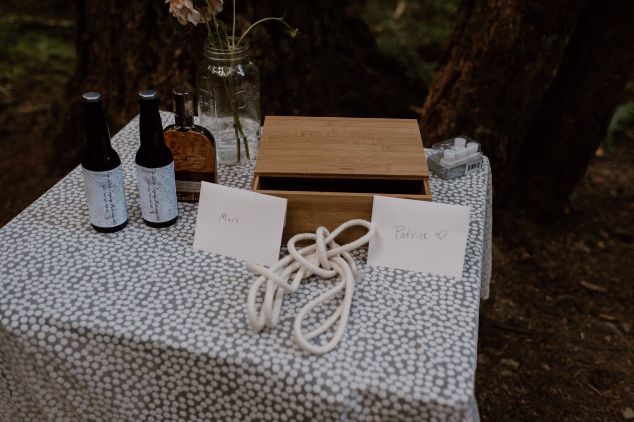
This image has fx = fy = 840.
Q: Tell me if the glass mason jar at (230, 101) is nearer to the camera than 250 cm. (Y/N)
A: Y
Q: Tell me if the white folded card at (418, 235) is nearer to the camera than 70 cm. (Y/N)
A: N
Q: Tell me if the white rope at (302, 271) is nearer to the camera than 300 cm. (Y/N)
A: Y
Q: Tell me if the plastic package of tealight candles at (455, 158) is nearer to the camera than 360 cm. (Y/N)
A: Y
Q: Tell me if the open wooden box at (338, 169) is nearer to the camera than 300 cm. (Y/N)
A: Y
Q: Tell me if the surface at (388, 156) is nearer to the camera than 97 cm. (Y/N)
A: N
